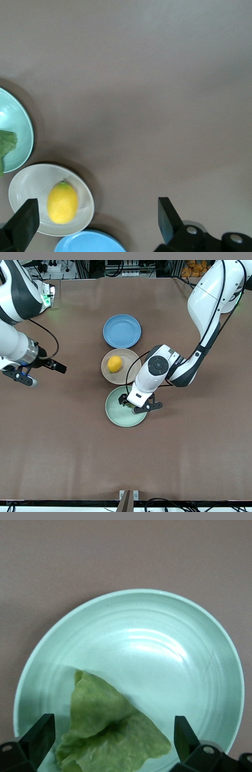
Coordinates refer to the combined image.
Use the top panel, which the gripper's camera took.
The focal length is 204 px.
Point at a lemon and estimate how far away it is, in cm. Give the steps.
Pixel: (62, 201)
Endpoints: (47, 202), (78, 202)
Span in pixels = 78 − 47 = 31 px
True span ≈ 6.1 cm
Depth = focal length × true span ÷ span in pixels = 204 × 6.1 ÷ 31 = 40.1 cm
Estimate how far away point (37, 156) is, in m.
0.438
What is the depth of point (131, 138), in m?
0.398
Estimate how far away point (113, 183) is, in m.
0.439
